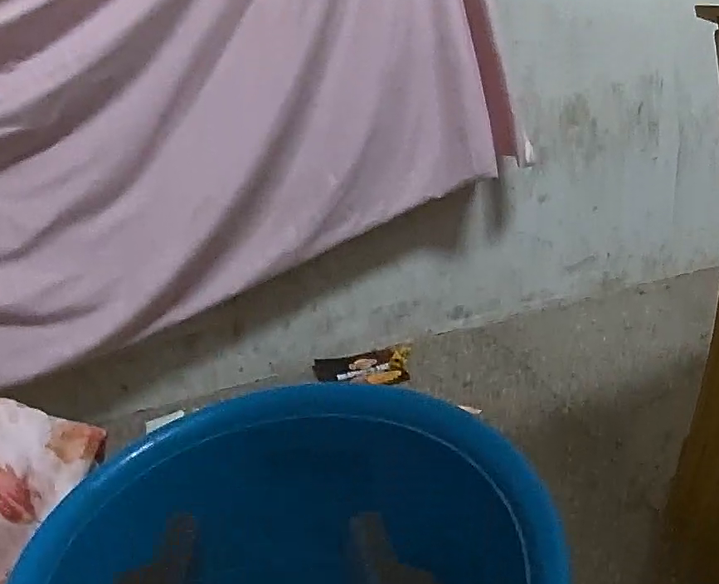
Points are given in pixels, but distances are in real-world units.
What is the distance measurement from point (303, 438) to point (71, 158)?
0.848m

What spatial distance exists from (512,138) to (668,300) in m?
0.697

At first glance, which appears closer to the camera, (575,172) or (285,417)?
(285,417)

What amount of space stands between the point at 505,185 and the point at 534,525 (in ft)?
3.513

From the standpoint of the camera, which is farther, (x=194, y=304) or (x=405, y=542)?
(x=194, y=304)

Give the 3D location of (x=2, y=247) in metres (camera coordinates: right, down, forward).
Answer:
(-0.703, -0.124, 0.849)

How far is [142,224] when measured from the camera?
92.1cm

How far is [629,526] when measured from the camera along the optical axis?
65.9 centimetres

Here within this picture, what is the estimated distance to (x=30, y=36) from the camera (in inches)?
29.93

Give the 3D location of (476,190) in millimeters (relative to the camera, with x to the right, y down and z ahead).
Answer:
(272, -239, 1147)

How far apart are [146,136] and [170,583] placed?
96.0 cm

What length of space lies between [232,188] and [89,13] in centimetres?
47.1

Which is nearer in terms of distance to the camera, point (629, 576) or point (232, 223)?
point (629, 576)

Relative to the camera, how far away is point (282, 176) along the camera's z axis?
3.154ft

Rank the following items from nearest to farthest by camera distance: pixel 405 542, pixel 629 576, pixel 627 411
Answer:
1. pixel 405 542
2. pixel 629 576
3. pixel 627 411

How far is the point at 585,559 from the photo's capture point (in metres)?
0.621

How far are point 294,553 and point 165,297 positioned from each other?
2.452 feet

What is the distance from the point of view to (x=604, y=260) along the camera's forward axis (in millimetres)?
1302

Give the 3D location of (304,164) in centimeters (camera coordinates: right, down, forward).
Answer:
(-9.8, -24.7, 96.4)

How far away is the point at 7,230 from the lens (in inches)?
33.42

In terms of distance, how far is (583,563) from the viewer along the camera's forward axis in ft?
2.020

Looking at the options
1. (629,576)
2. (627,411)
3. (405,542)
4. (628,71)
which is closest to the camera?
(405,542)

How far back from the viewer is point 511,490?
20.9 cm
